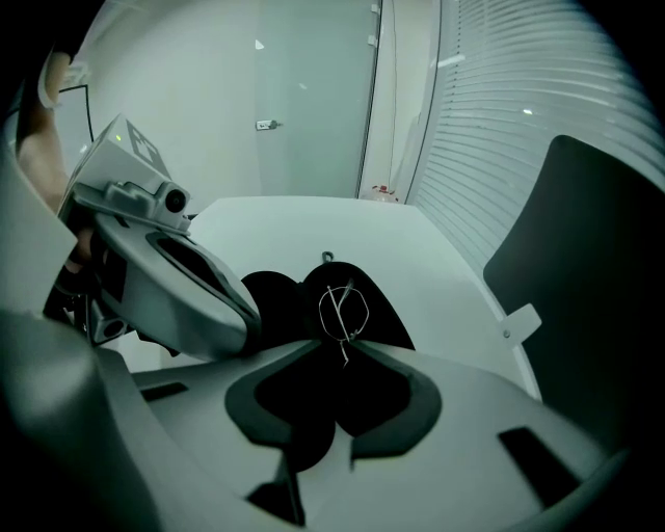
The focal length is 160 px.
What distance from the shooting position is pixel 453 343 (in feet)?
0.45

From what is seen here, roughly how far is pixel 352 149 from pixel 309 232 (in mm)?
1103

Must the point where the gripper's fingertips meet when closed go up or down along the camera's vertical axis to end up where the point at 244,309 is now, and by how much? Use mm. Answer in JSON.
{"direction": "up", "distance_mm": 33}

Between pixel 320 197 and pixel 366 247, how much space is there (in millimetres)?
217

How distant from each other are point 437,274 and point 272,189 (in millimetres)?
1373

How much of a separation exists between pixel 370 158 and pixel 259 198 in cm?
116.7

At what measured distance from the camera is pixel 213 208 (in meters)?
0.32

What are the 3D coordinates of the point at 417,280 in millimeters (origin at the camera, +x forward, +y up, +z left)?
(201, -21, -115)

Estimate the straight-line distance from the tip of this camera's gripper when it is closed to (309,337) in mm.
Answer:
29

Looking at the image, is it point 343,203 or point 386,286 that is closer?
point 386,286

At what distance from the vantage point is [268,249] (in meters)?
0.23

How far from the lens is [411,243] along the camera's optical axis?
10.39 inches

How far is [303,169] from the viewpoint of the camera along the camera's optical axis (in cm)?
110.9

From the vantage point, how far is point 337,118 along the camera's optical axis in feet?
2.83

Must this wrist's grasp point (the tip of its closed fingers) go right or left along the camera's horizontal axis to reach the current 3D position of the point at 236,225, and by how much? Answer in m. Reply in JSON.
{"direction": "left", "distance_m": 0.181}

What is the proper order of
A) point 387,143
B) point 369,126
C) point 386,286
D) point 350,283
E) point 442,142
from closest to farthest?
1. point 350,283
2. point 386,286
3. point 442,142
4. point 369,126
5. point 387,143

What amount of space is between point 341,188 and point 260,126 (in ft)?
2.63

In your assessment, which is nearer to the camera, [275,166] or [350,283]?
[350,283]

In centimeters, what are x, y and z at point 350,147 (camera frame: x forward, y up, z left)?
(99.2, 86.7, -12.5)

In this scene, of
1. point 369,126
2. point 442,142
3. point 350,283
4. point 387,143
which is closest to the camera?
point 350,283

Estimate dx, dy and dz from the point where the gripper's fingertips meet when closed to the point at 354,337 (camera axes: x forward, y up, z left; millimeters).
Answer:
(26, -12, -26)

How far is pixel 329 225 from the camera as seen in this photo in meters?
0.29

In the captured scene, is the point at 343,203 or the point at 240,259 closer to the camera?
the point at 240,259

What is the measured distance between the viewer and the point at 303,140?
966 mm

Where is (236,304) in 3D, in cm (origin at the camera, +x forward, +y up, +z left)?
(6.1, -1.8, 4.3)

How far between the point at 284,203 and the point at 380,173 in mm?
1223

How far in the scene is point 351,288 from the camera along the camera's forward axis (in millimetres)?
158
